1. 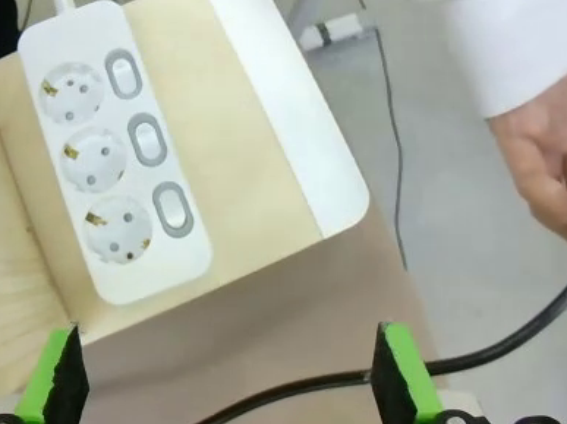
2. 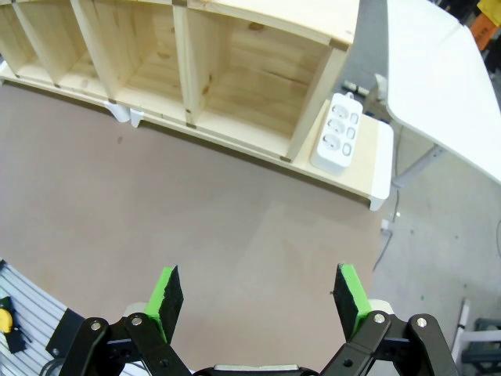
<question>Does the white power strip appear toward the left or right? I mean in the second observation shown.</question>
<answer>right</answer>
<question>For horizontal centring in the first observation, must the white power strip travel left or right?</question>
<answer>right</answer>
